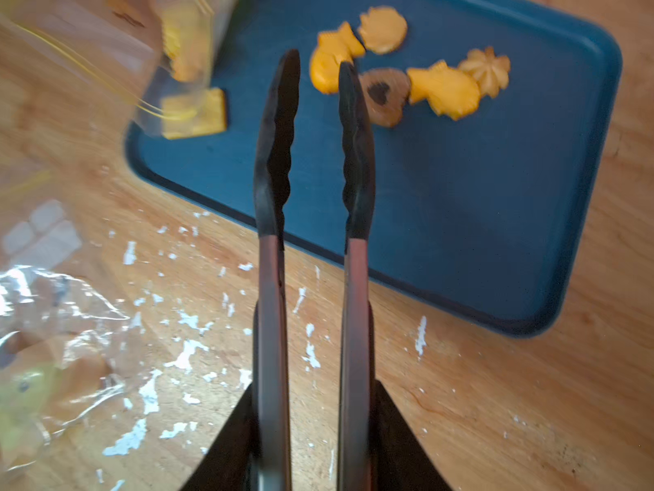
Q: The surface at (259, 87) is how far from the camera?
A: 0.247 metres
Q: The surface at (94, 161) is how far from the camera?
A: 0.241 metres
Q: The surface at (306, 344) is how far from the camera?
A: 0.227 metres
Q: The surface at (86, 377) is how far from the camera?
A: 0.212 metres
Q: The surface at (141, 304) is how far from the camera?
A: 0.228 metres
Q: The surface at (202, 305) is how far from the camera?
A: 0.229 metres
